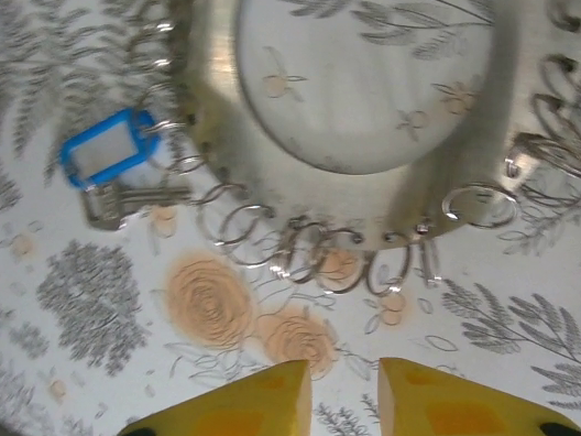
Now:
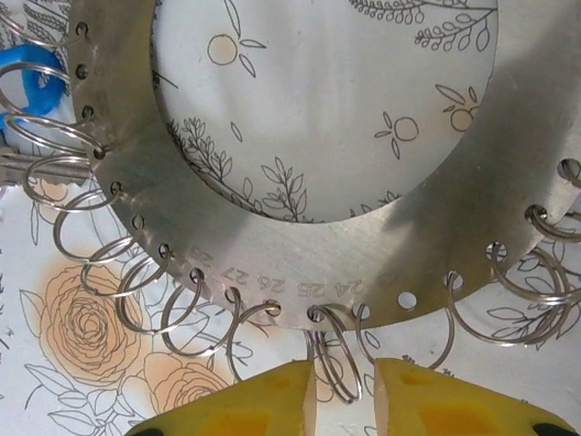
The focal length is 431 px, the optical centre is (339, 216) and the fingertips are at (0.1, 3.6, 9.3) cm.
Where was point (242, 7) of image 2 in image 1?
[284, 53]
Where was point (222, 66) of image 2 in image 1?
[276, 98]
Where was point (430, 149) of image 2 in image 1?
[436, 129]
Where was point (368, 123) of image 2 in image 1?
[389, 120]
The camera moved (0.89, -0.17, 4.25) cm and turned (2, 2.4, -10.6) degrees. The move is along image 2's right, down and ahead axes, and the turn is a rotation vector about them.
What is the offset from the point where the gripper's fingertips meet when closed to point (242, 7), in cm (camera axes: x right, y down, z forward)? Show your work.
In image 1: (284, 53)
Lens distortion: small
Corrected for the turn = (284, 53) rotated by (-2, -2.4, 10.6) degrees = (296, 60)
Parallax in x = 296 - 242 = 54 px
Pixels from centre = 296 - 339 = -43 px
Depth = (focal length · move right - pixels from centre · move ahead) / parallax = (431 · 0.89 - (-43) · 4.25) / 54 = (383.59 - (-182.75)) / 54 = 566.34 / 54 = 10.5 cm
Right of the camera = (x - centre x) · depth / focal length = (242 - 339) · 10.5 / 431 = -2.4 cm
Down from the camera = (y - centre y) · depth / focal length = (7 - 216) · 10.5 / 431 = -5.1 cm
From the fingertips = (right, down, depth) - fingertips = (-2.4, -5.1, 10.5) - (0.1, 3.6, 9.3) = (-2.5, -8.7, 1.2) cm
Would the fingertips close on that exact spot? no
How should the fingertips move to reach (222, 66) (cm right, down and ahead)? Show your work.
In image 1: (276, 98)
Lens distortion: small
Corrected for the turn = (276, 98) rotated by (-2, -2.4, 10.6) degrees = (280, 102)
Parallax in x = 280 - 222 = 58 px
Pixels from centre = 280 - 339 = -59 px
Depth = (focal length · move right - pixels from centre · move ahead) / parallax = (431 · 0.89 - (-59) · 4.25) / 58 = (383.59 - (-250.75)) / 58 = 634.34 / 58 = 10.9 cm
Right of the camera = (x - centre x) · depth / focal length = (222 - 339) · 10.9 / 431 = -3.0 cm
Down from the camera = (y - centre y) · depth / focal length = (66 - 216) · 10.9 / 431 = -3.8 cm
From the fingertips = (right, down, depth) - fingertips = (-3.0, -3.8, 10.9) - (0.1, 3.6, 9.3) = (-3.1, -7.4, 1.6) cm
Would the fingertips close on that exact spot? no
